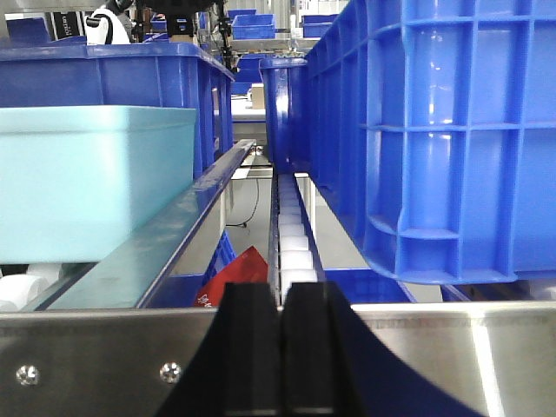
I'd like the distance from the camera to the spot at (493, 148).
Answer: 21 cm
I'd like the distance from the camera to the tub seen at (442, 130).
Answer: 21 cm
I'd like the distance from the camera to the spot at (328, 55).
Answer: 39 cm
I'd like the distance from the camera to the spot at (262, 396).
Answer: 7 cm
I'd like the distance from the camera to the spot at (336, 103).
Answer: 37 cm
I'd like the distance from the camera to the spot at (531, 56).
Answer: 20 cm
